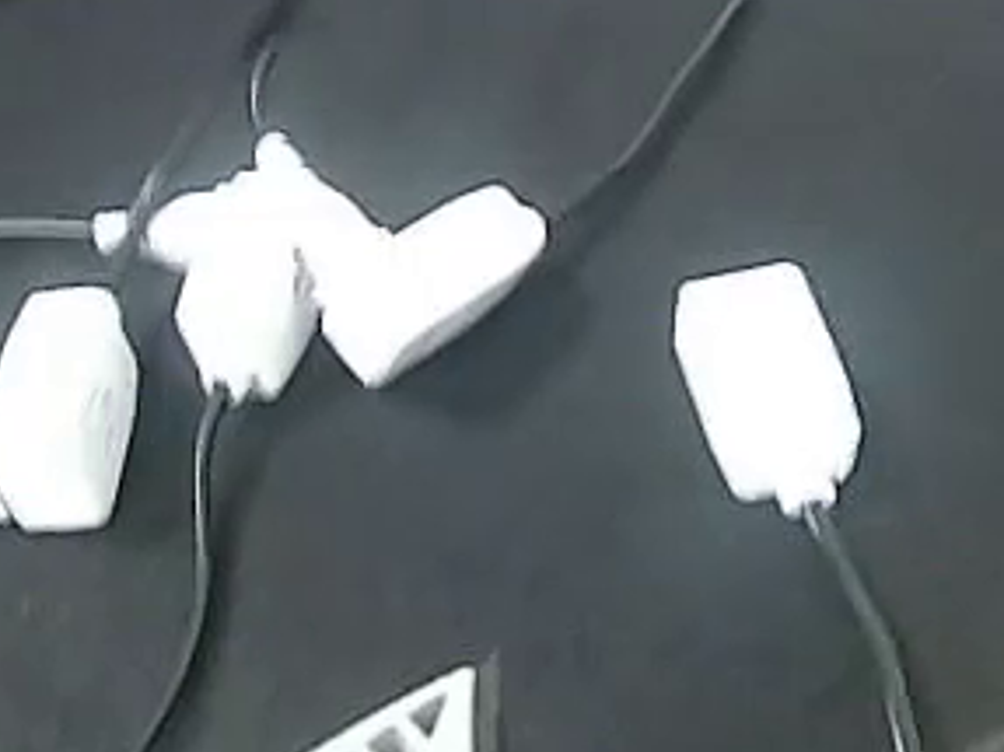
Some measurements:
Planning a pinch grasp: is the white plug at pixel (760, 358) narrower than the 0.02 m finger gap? No.
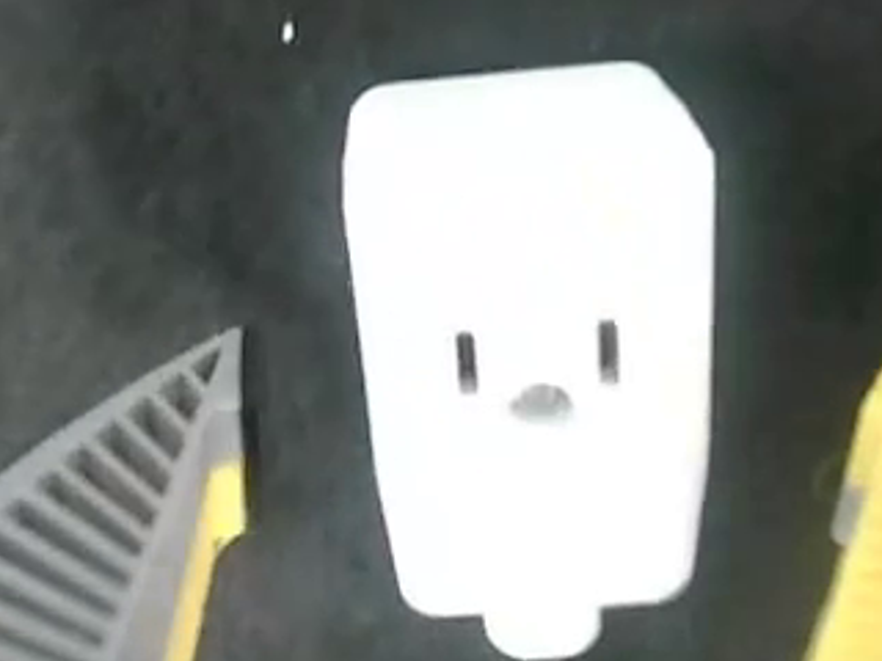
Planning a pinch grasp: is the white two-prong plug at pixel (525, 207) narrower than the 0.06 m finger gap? Yes.
